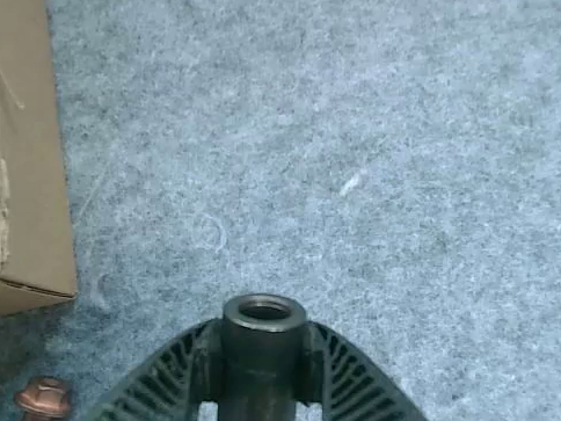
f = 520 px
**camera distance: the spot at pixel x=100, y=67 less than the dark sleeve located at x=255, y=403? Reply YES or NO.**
NO.

